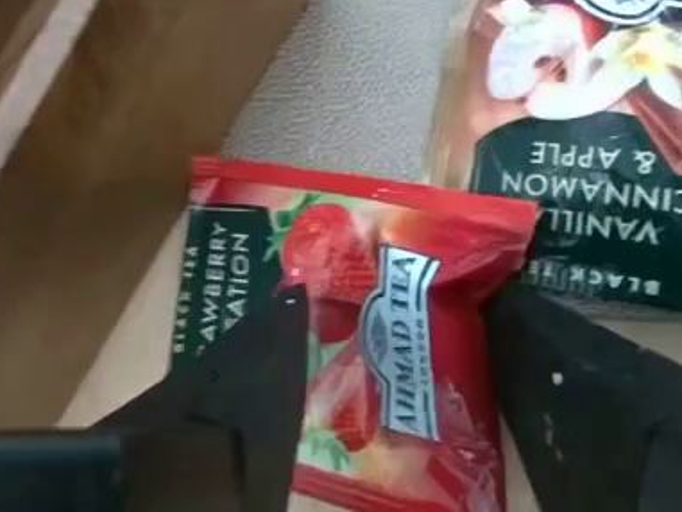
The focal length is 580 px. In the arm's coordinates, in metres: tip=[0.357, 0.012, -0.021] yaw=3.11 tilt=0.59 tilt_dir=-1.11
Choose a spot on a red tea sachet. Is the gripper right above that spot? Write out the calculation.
Red tea sachet: at (362, 342)
Where the gripper would land: (393, 296)
Gap right in the picture ~ -0.002 m
Gap up in the picture ~ -0.007 m
Picture right, in the arm's axes = (cos(yaw), sin(yaw)) = (cos(3.11), sin(3.11)) = (-1.000, 0.032)
Picture up, in the arm's axes = (-sin(yaw), cos(yaw)) = (-0.032, -1.000)
Move = gap right * picture right + gap up * picture up = -0.002 * (-1.000, 0.032) + (-0.007) * (-0.032, -1.000) = (0.002, 0.007) m
New position = tip + move = (0.357, 0.012) + (0.002, 0.007) = (0.359, 0.019) m
Distance to move = sqrt(0.002**2 + 0.007**2) = 0.007 m
Lined up (within 0.02 m)? 0.007 < 0.02, so yes
